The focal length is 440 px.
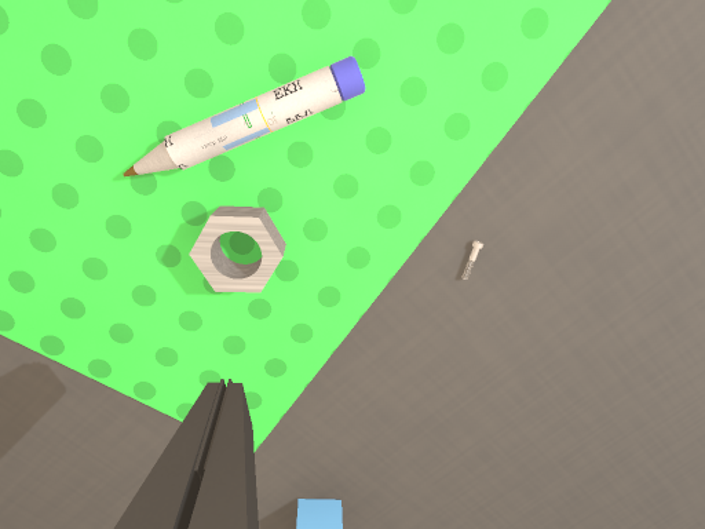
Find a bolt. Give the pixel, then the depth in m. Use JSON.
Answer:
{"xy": [472, 258], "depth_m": 0.201}

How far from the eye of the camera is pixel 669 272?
0.701ft

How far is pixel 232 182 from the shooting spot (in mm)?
184

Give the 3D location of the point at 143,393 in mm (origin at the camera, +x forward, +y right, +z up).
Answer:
(217, -102, -63)

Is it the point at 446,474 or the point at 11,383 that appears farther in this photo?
the point at 446,474

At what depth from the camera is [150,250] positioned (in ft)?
0.629

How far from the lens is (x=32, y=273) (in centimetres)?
19.2

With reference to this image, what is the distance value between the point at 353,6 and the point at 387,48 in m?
0.019

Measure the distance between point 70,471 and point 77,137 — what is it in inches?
6.95

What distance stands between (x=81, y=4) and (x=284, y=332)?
0.150m

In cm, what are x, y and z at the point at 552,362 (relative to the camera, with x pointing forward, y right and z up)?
(22.9, 10.3, -5.1)

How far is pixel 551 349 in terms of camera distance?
22.6 centimetres

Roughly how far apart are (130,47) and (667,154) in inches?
8.82

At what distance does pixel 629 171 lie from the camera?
195 millimetres

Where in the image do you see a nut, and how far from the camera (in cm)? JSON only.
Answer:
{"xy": [232, 270], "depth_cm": 18.7}

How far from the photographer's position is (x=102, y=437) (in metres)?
0.229

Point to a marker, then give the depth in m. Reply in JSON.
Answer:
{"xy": [255, 117], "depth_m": 0.162}

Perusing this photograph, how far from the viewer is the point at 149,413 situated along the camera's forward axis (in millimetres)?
225

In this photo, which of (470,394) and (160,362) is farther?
(470,394)
